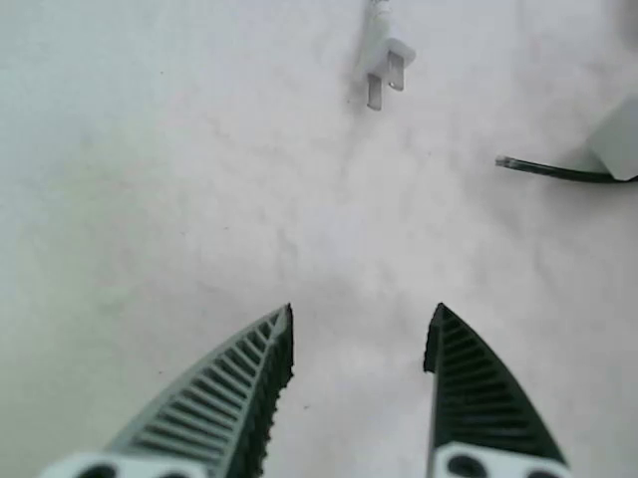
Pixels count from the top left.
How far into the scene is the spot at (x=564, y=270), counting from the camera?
Looks like 0.16 m.
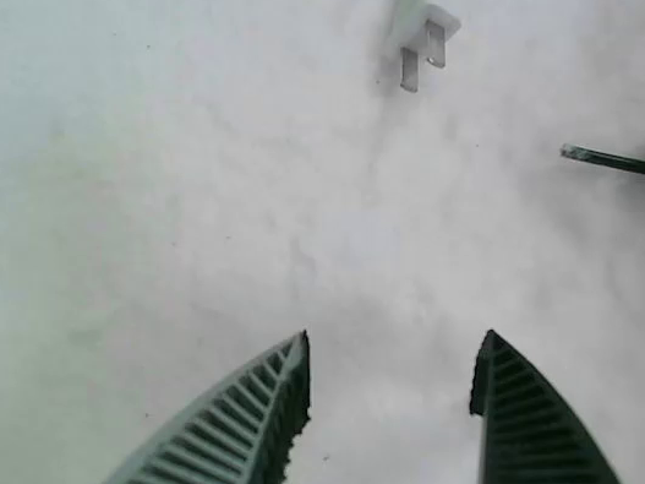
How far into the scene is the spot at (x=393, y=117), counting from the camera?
Looks like 0.17 m.
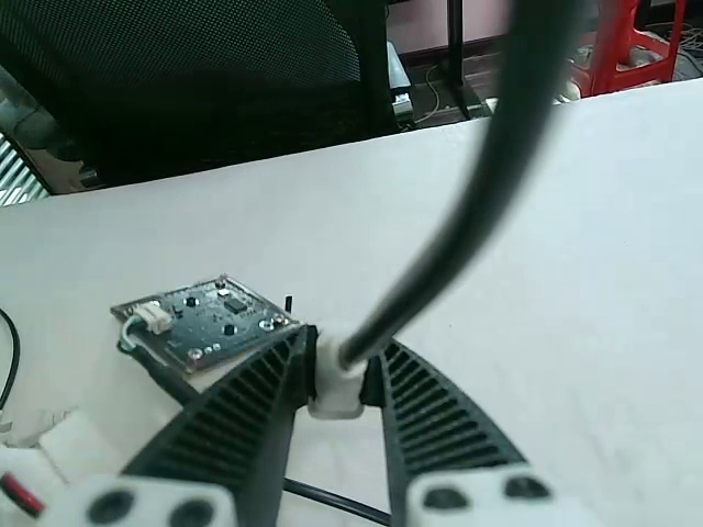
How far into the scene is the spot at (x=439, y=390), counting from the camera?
Looks like 0.10 m.
